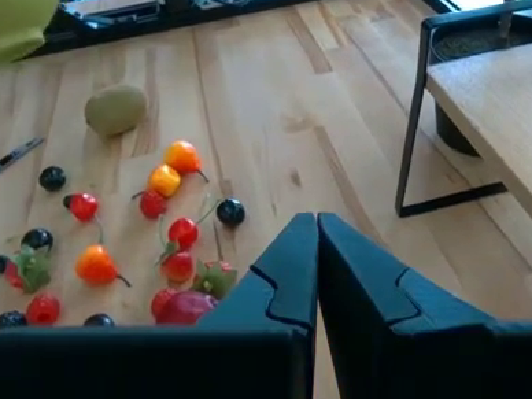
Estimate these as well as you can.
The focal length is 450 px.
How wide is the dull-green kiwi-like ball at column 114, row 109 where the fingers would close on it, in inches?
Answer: ~1.9 in
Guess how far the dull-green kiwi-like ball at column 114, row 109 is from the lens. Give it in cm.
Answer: ~48.4 cm
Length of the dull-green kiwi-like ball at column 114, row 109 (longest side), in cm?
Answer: ~6.8 cm
